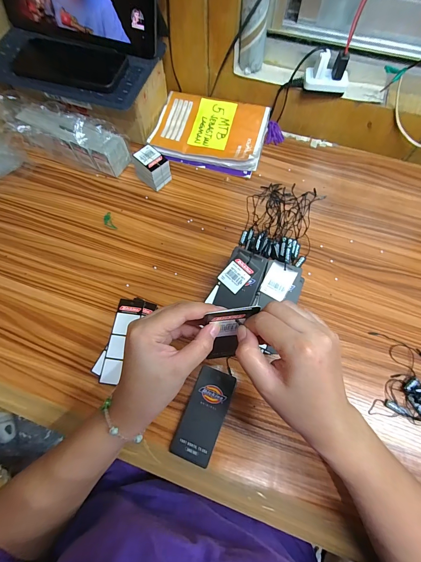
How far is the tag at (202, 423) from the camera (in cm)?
35.0
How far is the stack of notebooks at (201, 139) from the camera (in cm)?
51.6
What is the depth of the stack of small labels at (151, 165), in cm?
47.5
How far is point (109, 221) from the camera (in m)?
0.454
